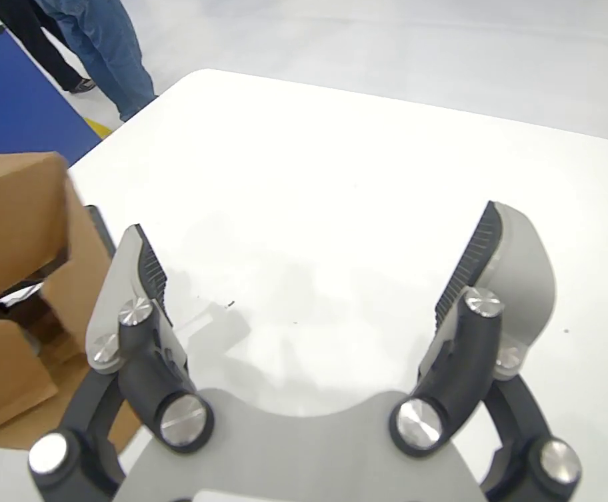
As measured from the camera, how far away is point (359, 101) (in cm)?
49.8

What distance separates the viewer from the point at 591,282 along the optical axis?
0.295m

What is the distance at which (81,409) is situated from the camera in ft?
0.253

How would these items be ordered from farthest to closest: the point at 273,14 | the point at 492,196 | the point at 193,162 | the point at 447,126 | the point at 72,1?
the point at 273,14 > the point at 72,1 > the point at 193,162 > the point at 447,126 > the point at 492,196

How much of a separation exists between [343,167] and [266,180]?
10.9cm

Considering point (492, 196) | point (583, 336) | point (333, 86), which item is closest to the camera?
point (583, 336)

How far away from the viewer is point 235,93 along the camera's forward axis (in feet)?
1.950

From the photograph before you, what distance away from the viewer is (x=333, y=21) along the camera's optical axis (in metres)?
2.172

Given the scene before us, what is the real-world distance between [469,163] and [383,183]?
0.106m

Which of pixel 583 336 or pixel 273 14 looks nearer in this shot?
pixel 583 336

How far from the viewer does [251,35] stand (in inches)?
92.41

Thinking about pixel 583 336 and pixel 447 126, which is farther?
pixel 447 126

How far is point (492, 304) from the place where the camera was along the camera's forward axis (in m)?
0.076

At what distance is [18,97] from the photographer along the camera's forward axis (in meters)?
0.961

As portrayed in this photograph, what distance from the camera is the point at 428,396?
6.7 centimetres

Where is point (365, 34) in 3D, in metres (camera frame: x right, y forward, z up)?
(0.426, 1.976, 1.438)

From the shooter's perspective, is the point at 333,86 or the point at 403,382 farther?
the point at 333,86

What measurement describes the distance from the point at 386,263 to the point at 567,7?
240.4 centimetres

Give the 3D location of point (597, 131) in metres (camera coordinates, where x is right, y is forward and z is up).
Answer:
(1.151, 1.191, 0.459)

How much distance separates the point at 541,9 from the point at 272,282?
2445 millimetres

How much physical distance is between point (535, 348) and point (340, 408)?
0.169 metres

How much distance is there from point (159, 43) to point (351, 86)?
85.27 inches

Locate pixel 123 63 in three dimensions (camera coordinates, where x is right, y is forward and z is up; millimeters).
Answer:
(-847, 1367, 876)
